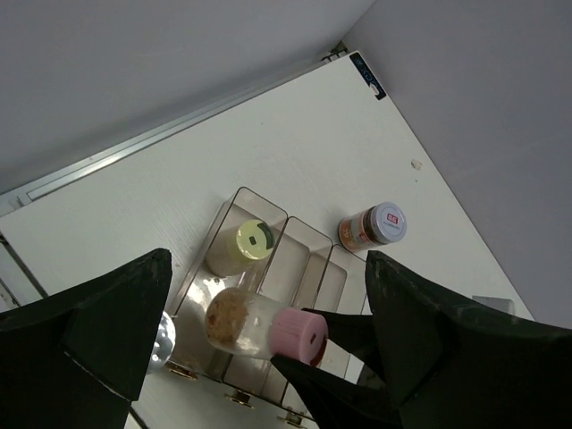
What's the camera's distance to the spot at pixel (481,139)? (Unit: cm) 66.4cm
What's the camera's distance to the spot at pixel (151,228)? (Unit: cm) 45.1cm
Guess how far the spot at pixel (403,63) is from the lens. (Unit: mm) 692mm
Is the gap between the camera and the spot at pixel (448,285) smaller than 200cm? yes
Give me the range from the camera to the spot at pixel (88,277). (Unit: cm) 40.4cm
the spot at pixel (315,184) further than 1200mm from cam no
